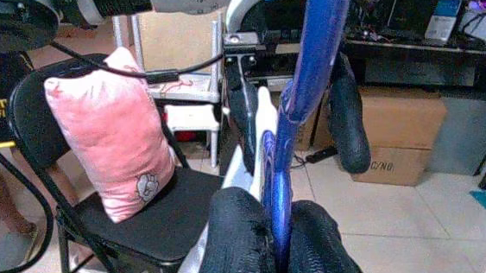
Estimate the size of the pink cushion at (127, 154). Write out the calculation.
Physical size ≈ 33.8 cm
Endpoints: (88, 75), (150, 200)
Apparent size = √((150 - 88)² + (200 - 75)²) = 140 px
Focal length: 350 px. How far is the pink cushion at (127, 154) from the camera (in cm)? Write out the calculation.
Depth = focal length × physical size / apparent size = 350 × 33.8 / 140 = 84.5 cm
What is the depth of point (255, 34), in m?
0.21
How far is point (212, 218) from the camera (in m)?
0.08
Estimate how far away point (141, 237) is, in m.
0.85
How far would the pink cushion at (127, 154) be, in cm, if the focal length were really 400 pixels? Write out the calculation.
Depth = focal length × physical size / apparent size = 400 × 33.8 / 140 = 96.6 cm
